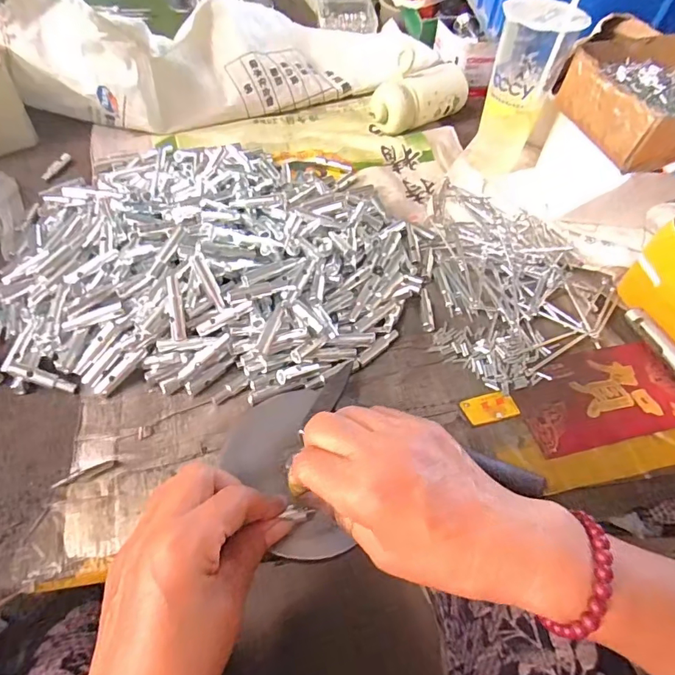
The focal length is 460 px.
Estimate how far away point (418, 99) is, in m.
0.622
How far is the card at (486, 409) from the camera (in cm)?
38.3
